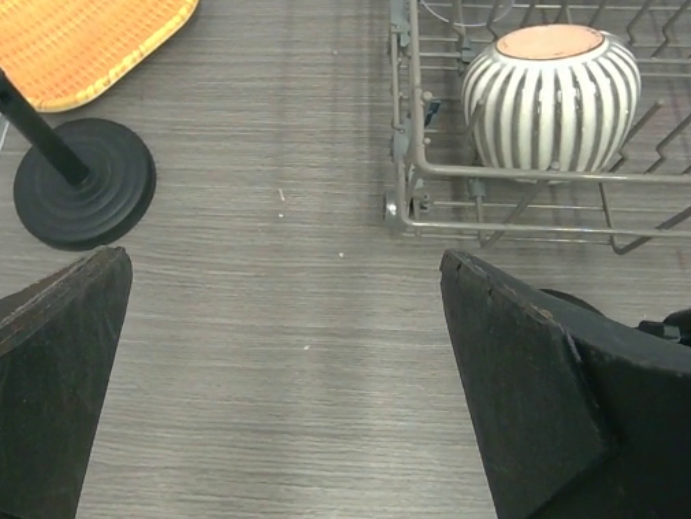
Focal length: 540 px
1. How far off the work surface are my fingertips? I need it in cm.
24.5 centimeters
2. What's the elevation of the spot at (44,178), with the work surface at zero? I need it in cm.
1.9 centimeters
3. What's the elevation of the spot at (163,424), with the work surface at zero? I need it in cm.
0.0 centimeters
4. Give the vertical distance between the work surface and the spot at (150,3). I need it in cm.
1.9 centimeters
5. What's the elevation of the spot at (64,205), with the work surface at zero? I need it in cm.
1.7 centimeters
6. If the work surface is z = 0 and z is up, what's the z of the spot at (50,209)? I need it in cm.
1.7 centimeters
